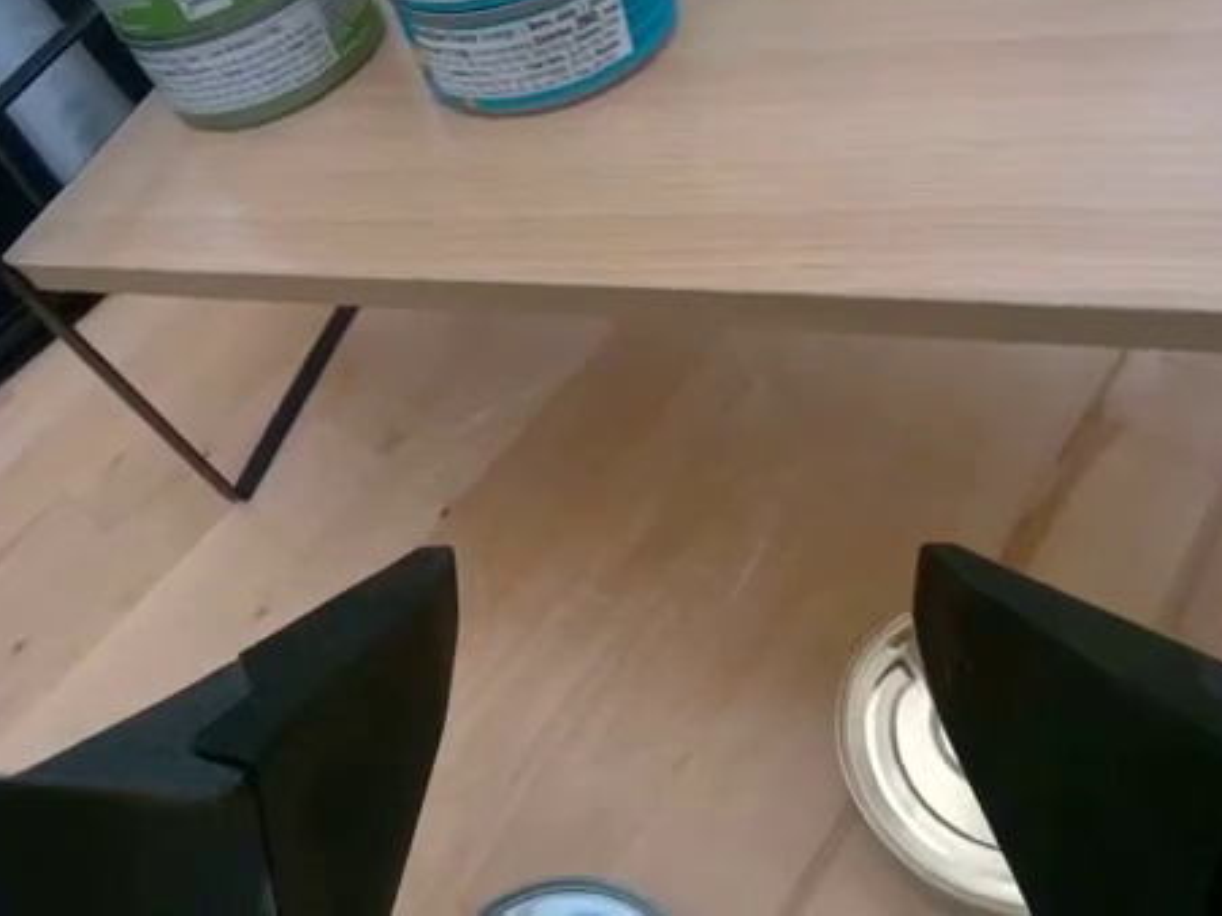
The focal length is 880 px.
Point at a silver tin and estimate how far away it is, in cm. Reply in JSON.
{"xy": [906, 781], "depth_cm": 22.6}
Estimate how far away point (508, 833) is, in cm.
28.4
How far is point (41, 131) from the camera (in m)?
1.240
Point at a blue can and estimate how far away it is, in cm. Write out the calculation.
Pixel: (521, 58)
Edge pixels: (425, 71), (675, 2)
Size in the image = √((675 - 425)² + (71 - 2)²) = 259 px
True size ≈ 7.6 cm
Distance from the camera = focal length · true size / size in the image = 880 · 7.6 / 259 = 25.8 cm
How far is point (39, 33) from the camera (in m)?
1.149
